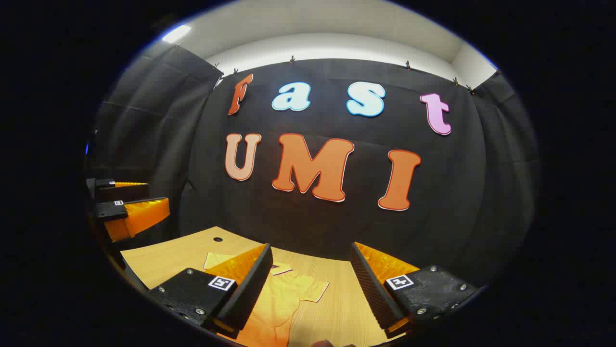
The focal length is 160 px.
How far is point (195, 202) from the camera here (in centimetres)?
78.1

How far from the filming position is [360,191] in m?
0.64

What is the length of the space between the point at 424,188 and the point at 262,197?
31.04 inches

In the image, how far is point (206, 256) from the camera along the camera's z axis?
45.4cm

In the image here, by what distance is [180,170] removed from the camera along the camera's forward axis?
724 millimetres

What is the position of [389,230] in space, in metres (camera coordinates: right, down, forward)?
(0.375, 0.281, 0.618)

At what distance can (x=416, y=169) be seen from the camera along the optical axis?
573mm

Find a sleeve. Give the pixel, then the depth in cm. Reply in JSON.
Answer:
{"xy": [315, 290], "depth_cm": 40.1}

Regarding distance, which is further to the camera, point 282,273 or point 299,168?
point 299,168

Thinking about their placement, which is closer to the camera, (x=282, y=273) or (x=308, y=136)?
(x=282, y=273)

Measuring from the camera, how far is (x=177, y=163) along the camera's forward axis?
69.5 centimetres

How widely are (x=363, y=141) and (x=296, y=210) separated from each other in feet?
1.53

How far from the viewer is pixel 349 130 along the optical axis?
0.64 metres

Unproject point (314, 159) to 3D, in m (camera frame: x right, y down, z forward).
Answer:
(0.024, -0.091, 0.675)

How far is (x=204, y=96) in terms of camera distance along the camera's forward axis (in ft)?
2.46

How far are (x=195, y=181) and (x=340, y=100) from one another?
978mm

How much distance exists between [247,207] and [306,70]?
3.094 ft

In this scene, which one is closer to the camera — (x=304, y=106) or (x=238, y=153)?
(x=304, y=106)
